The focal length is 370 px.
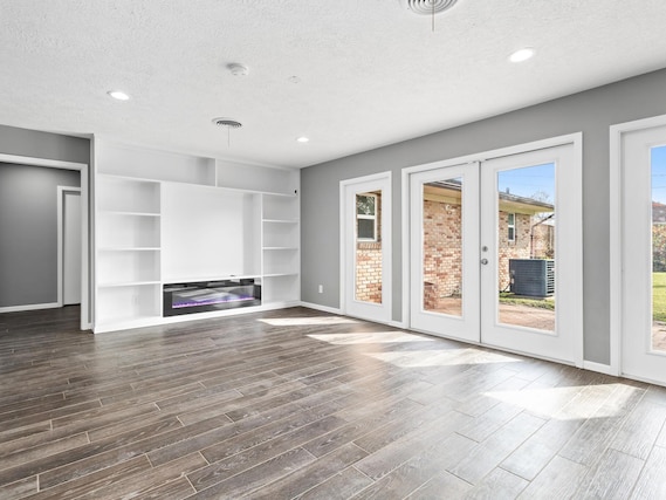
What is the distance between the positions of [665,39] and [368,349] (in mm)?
3396

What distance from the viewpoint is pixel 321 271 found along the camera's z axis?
20.6 feet

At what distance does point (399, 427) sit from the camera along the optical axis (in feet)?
7.54

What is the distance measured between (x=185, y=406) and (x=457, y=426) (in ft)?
5.95

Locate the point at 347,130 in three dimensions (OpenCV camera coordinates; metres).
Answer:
(0.17, -1.43, 4.47)

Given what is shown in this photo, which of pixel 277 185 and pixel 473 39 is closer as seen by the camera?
pixel 473 39

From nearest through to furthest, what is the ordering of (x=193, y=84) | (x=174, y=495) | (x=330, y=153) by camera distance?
1. (x=174, y=495)
2. (x=193, y=84)
3. (x=330, y=153)

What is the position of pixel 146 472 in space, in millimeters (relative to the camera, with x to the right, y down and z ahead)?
(-924, 1102, 1835)

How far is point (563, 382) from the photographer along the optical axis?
9.89 ft

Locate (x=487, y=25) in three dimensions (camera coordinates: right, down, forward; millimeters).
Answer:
(960, -1398, 2335)

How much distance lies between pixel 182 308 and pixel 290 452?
12.9 ft

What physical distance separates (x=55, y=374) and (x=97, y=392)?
0.74 meters

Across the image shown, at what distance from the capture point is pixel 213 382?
9.97 ft

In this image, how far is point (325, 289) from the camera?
6.19 meters

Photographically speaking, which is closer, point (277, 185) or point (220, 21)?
point (220, 21)

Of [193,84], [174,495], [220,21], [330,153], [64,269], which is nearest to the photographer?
[174,495]

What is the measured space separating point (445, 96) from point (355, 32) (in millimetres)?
1370

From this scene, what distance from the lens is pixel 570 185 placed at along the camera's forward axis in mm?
3433

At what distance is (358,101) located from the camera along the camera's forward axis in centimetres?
356

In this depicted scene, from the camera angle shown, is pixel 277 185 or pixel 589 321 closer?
pixel 589 321

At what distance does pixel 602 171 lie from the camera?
10.5 ft

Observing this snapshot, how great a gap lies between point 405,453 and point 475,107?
3.19 meters

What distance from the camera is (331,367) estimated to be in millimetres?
3414
